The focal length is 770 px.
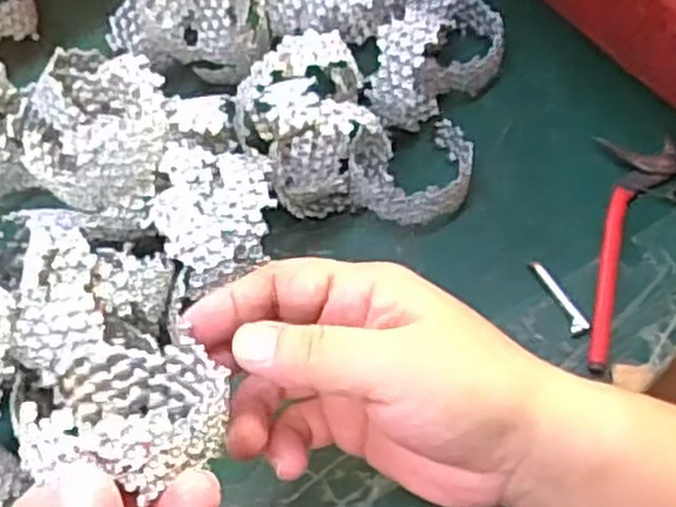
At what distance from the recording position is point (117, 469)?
21.0cm

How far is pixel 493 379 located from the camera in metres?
0.234

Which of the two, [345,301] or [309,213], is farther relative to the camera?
[309,213]

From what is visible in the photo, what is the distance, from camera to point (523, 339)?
0.365m

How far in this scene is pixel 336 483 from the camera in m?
0.336

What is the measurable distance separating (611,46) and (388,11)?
0.415 feet

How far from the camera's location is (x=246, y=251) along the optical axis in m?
0.348

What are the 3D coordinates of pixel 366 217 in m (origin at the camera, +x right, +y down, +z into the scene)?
(0.015, -0.019, 0.403)

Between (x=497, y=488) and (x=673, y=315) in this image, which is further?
(x=673, y=315)

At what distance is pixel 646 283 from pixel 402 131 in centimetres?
14.6

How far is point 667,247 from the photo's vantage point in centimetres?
38.0

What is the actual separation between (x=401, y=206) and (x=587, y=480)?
173mm

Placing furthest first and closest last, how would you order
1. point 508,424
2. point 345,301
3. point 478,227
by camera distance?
point 478,227 > point 345,301 > point 508,424

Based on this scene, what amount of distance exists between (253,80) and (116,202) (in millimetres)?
90

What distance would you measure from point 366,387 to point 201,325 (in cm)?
6.6

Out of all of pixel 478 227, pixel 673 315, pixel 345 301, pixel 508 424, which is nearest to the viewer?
pixel 508 424

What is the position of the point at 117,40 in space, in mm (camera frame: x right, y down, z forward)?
(-131, -126, 463)

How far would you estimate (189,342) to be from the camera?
10.39 inches

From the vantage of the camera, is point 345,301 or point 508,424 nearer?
point 508,424

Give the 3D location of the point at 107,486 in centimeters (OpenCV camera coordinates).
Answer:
(-6.1, 6.2, 20.6)

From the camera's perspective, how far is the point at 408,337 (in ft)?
0.783

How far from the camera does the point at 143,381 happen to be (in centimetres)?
26.9

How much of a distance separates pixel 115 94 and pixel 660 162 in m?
0.278
